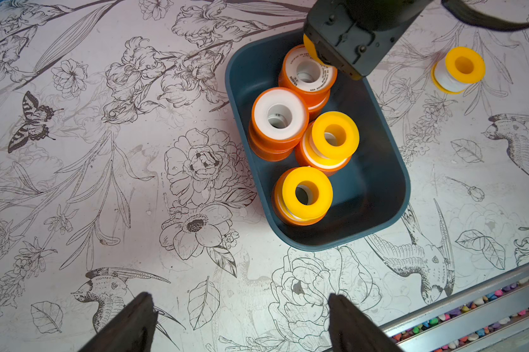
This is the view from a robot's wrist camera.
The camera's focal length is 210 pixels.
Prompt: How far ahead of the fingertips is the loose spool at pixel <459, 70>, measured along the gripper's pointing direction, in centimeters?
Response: 29.5 centimeters

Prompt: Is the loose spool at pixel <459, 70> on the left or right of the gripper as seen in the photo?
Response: right

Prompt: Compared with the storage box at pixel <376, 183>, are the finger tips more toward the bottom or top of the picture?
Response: bottom

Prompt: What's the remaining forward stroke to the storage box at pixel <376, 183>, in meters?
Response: 0.183 meters

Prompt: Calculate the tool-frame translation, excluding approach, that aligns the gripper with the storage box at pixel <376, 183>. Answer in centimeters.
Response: 17.1 centimeters right, 3.3 centimeters down

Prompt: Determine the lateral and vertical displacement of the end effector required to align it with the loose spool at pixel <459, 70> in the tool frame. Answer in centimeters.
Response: 32.5 centimeters right, 8.8 centimeters up

